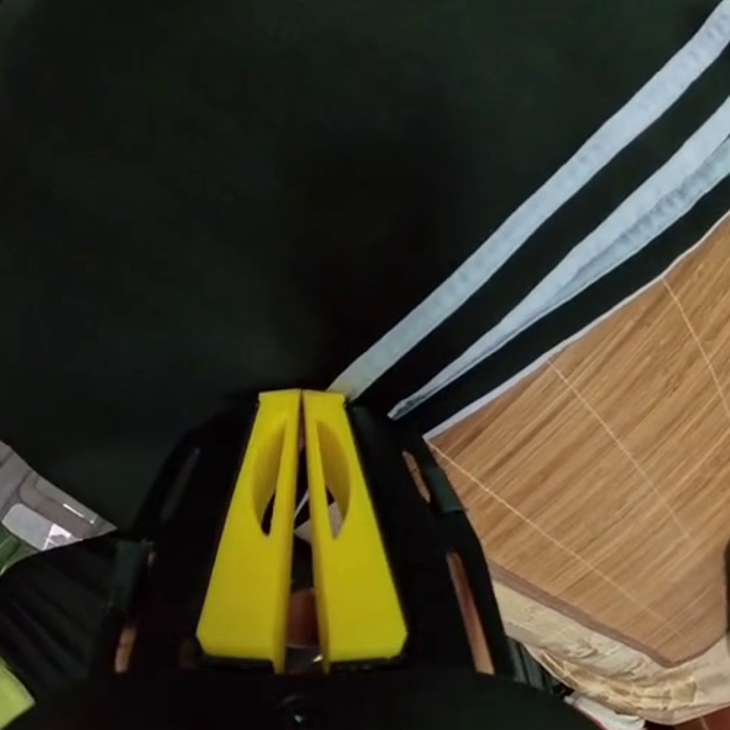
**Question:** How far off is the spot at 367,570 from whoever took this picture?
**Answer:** roughly 2.7 inches

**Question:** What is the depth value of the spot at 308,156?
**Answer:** roughly 4.4 inches

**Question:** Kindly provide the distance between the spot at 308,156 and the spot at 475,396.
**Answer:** roughly 3.8 inches

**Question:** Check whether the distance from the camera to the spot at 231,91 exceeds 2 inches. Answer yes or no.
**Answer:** yes

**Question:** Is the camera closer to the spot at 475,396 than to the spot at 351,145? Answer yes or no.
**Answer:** no

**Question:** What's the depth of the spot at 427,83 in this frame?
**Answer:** roughly 4.0 inches

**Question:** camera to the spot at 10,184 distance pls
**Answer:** roughly 4.0 inches

